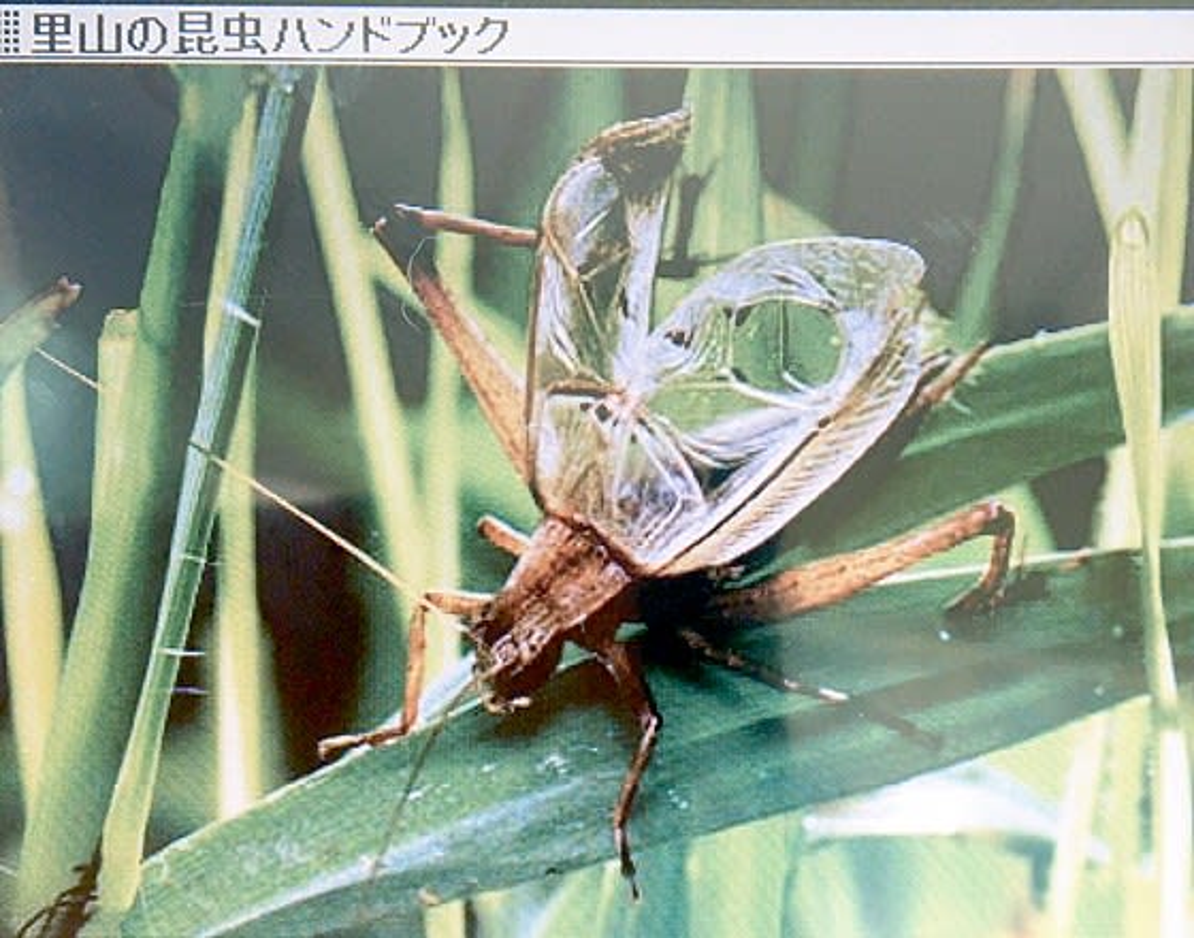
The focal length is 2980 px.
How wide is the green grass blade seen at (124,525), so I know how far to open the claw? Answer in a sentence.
I'd put it at 0.4 centimetres.
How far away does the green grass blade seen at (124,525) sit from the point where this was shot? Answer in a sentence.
It's 13.8 centimetres away.
